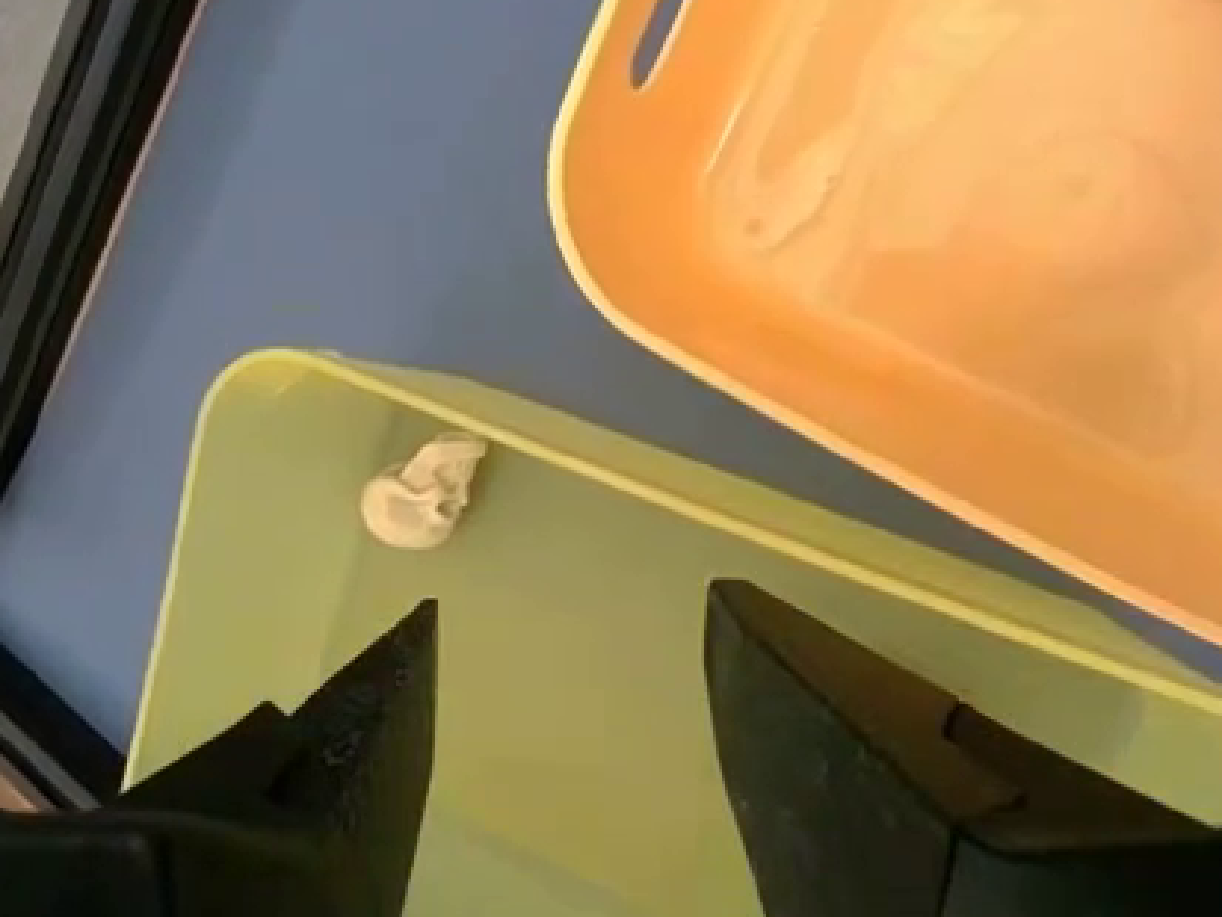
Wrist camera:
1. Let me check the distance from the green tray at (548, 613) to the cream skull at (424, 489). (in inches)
1.7 in
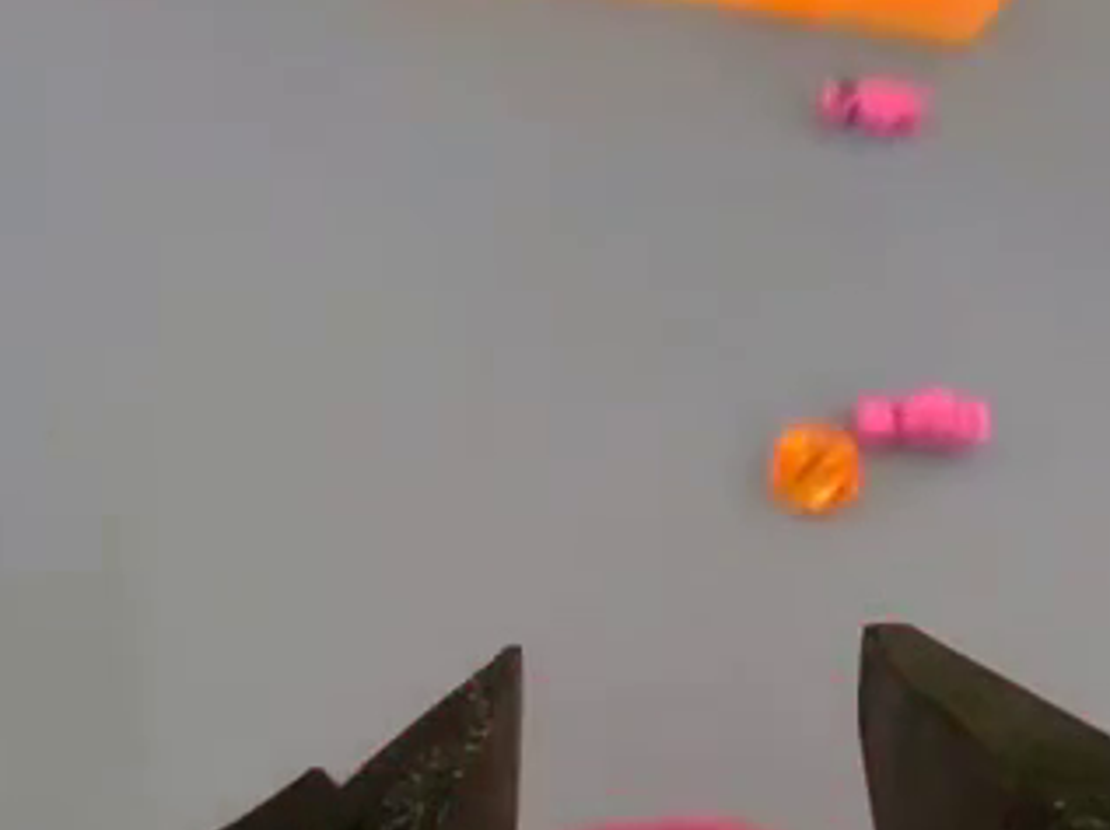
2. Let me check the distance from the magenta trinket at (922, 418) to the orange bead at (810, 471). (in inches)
1.3 in
